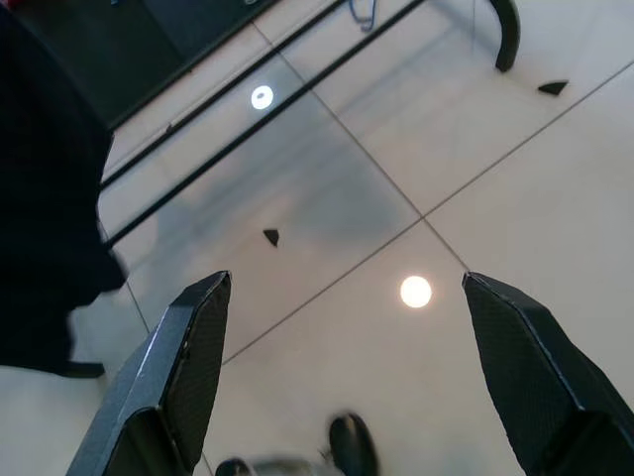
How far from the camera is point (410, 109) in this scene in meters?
0.771

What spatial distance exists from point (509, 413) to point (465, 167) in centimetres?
67.8

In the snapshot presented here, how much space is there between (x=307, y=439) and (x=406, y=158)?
50.8 centimetres

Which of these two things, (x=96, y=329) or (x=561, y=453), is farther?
(x=96, y=329)

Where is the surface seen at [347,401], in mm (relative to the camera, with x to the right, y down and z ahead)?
(49, 264, 627)

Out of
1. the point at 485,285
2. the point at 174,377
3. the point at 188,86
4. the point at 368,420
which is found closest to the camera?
the point at 174,377

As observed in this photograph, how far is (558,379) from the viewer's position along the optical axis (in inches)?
2.75

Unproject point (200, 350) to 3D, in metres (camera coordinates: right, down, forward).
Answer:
(-0.023, 0.024, 0.082)

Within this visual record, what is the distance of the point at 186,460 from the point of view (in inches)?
2.93

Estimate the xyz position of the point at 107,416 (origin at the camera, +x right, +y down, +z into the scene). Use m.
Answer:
(-0.033, 0.030, 0.064)

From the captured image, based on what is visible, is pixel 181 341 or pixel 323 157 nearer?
pixel 181 341

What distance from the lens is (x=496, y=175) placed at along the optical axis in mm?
689

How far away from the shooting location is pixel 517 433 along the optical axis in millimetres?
83

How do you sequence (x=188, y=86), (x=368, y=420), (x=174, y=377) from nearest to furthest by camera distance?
(x=174, y=377), (x=368, y=420), (x=188, y=86)

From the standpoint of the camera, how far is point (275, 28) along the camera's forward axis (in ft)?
2.972

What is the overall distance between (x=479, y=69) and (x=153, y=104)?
0.707 m

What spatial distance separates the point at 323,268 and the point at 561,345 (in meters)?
0.645

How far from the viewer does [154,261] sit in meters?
0.800

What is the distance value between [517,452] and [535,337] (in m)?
0.026

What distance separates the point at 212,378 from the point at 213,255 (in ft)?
2.330

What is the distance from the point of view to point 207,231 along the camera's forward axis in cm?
79.7

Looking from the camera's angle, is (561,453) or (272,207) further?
(272,207)

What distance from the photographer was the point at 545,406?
7.4 centimetres
